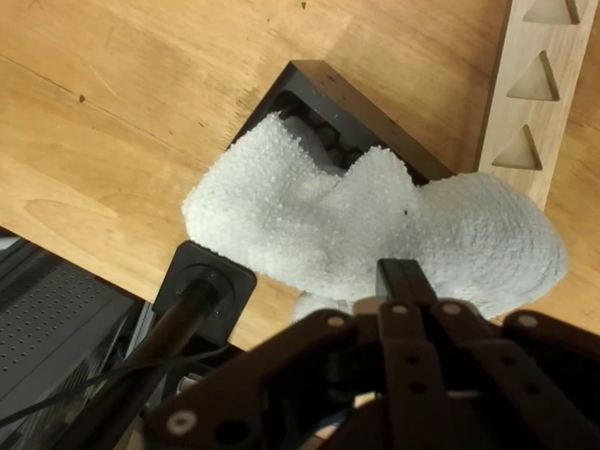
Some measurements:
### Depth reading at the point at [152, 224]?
The scene depth at the point at [152, 224] is 16.0 in.

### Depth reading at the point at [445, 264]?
The scene depth at the point at [445, 264] is 6.9 in.

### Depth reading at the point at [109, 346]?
The scene depth at the point at [109, 346] is 53.1 in.

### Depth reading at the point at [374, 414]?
The scene depth at the point at [374, 414] is 3.5 in.

